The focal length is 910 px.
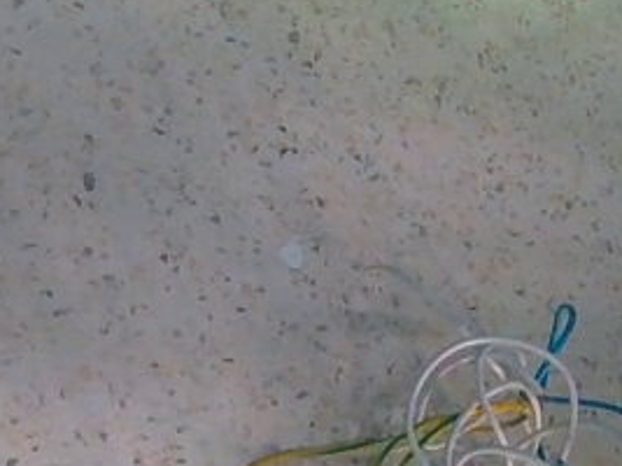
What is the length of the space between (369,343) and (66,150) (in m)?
0.104

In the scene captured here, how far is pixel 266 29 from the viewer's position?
28.5cm

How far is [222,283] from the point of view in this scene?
25.5 centimetres

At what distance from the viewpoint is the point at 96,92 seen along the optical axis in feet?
0.829

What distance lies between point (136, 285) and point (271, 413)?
5.2cm

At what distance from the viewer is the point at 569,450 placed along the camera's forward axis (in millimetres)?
291

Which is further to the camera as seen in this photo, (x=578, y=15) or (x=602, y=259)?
(x=578, y=15)

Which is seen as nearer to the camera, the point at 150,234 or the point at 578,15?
the point at 150,234

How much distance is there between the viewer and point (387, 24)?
307mm

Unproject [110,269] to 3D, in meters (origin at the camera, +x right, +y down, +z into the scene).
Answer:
(-0.054, 0.010, 0.241)

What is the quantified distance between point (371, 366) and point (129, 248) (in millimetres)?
80

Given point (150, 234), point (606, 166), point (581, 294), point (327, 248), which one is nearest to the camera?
point (150, 234)

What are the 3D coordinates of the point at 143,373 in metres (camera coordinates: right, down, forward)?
(-0.045, 0.037, 0.238)

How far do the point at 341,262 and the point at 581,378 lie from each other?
0.305ft

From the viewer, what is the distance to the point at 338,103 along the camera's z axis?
29.0 cm

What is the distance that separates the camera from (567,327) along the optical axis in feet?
1.003

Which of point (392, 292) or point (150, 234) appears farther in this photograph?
point (392, 292)

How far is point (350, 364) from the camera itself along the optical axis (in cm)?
26.7

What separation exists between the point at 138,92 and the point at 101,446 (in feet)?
0.329

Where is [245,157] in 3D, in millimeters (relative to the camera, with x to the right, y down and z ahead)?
(-20, -22, 269)

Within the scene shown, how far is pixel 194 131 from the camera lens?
0.264 m

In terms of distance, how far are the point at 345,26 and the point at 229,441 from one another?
139 mm

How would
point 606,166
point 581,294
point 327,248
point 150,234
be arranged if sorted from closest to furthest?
point 150,234 < point 327,248 < point 581,294 < point 606,166
